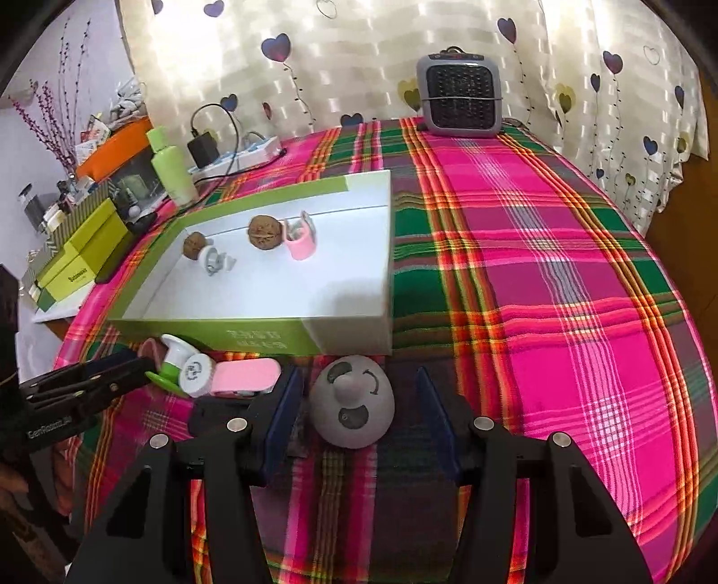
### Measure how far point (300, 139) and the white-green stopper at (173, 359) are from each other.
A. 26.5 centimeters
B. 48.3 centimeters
B

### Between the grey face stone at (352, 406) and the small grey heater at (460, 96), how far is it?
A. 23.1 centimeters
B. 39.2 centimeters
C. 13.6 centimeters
B

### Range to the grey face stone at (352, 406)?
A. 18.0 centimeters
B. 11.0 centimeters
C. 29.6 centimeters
B

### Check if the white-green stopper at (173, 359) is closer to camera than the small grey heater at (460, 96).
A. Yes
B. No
A

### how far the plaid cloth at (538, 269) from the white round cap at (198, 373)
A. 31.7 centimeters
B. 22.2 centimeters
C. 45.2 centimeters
B

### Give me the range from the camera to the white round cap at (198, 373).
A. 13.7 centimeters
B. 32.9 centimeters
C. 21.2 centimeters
A

